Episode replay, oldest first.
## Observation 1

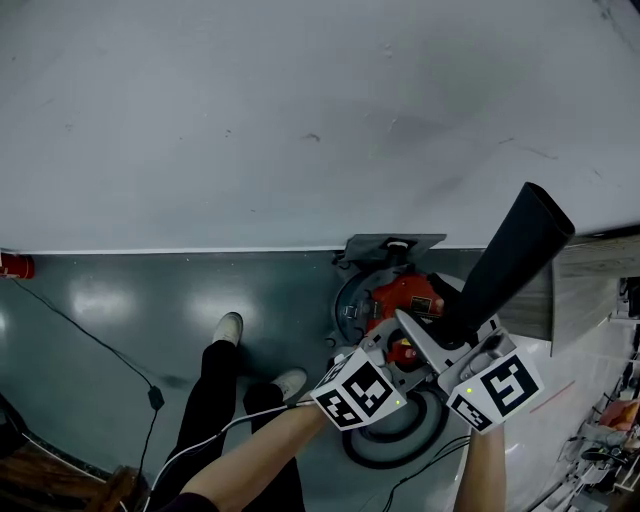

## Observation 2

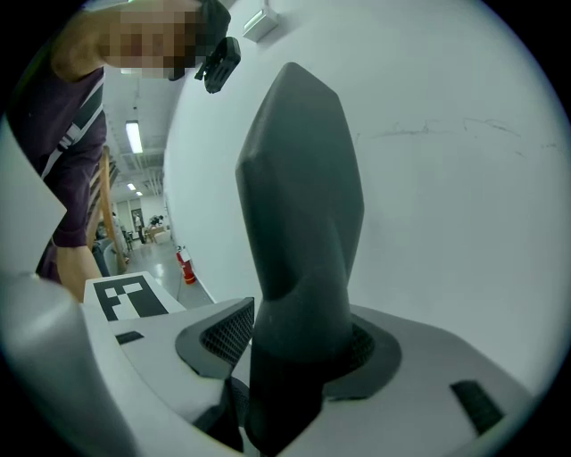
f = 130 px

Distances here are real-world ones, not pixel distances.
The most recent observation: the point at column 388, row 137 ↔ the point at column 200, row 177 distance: 65.8 centimeters
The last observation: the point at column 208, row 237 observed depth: 58.5 centimeters
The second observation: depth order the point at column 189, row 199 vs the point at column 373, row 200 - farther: the point at column 189, row 199
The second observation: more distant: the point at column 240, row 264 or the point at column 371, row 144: the point at column 240, row 264
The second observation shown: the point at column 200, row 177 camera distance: 52.1 centimeters
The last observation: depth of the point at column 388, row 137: 11.4 centimeters
